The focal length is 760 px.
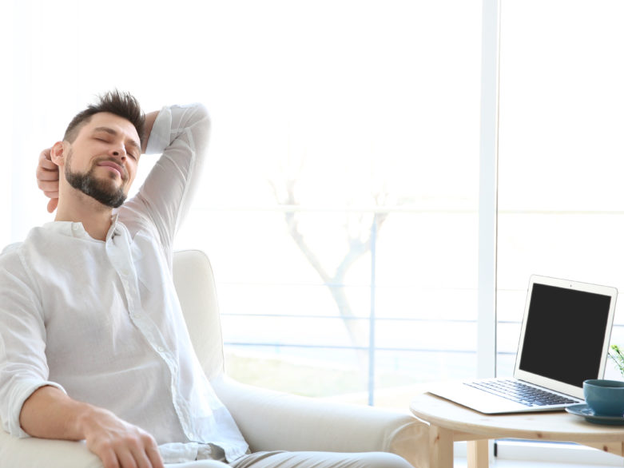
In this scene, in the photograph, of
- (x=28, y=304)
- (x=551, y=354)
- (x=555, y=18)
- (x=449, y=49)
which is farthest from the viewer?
(x=449, y=49)

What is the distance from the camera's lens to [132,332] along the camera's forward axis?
1596mm

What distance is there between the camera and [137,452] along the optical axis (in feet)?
3.95

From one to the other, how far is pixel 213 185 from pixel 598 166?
1.81 metres

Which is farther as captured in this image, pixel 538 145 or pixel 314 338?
pixel 314 338

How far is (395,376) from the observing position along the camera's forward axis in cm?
409

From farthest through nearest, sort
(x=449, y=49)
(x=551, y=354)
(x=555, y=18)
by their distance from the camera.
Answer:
(x=449, y=49) → (x=555, y=18) → (x=551, y=354)

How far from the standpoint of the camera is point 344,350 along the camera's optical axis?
3967 millimetres

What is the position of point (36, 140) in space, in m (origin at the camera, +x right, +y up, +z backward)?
(-0.95, 0.32, -2.58)

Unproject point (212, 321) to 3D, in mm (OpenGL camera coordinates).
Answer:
(-262, -229, -1987)

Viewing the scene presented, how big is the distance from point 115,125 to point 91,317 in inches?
18.1

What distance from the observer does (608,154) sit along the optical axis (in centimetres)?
277

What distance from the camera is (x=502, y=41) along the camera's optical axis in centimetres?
259

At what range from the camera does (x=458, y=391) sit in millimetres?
1817

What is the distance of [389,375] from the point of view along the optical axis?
4.11 metres

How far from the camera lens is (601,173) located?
2.82m

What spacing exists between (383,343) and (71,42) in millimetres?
2327

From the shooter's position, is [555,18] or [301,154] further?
[301,154]

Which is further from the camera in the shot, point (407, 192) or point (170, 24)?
point (407, 192)

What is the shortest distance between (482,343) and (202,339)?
39.9 inches

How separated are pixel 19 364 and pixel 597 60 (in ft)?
7.34

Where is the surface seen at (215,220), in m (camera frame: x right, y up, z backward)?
(-0.53, 0.08, -4.15)

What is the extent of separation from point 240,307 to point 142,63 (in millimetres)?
1890
